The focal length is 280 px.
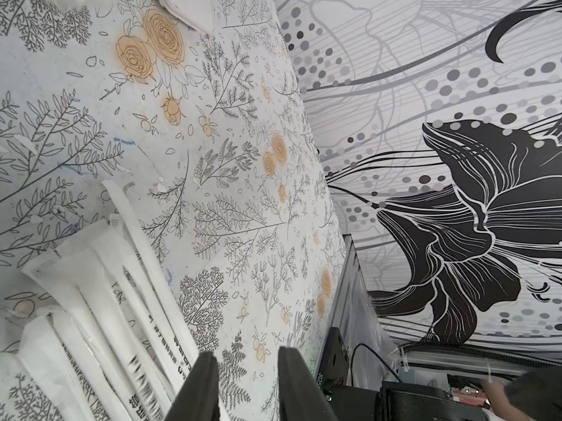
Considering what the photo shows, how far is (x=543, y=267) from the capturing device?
51.3 centimetres

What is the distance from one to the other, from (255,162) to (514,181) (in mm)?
412

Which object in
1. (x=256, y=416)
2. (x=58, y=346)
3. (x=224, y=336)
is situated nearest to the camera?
(x=58, y=346)

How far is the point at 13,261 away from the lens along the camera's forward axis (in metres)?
0.105

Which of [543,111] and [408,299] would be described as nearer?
[543,111]

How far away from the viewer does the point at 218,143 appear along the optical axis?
0.247 m

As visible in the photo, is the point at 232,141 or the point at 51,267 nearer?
the point at 51,267

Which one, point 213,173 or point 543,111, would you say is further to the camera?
point 543,111

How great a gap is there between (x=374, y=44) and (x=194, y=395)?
51.0 centimetres

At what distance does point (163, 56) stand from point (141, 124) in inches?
2.43

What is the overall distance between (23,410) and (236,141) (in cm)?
23.1

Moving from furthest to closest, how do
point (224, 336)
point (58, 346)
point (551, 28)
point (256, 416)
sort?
point (551, 28) > point (256, 416) > point (224, 336) > point (58, 346)

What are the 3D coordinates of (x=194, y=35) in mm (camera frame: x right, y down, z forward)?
(-77, -146, 235)

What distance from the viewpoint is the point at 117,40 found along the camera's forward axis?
0.164 metres

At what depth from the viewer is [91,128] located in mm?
142

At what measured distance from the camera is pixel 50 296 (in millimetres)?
115

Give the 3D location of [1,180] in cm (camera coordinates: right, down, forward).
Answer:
(-12.0, -1.2, 10.4)

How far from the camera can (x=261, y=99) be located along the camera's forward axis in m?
0.336

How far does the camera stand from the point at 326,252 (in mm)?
461

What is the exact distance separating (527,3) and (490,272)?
38.4 centimetres

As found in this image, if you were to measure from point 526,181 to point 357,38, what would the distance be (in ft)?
1.063

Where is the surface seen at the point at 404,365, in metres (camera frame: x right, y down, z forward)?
(0.275, 0.332, 0.688)

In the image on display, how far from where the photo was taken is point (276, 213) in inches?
13.02
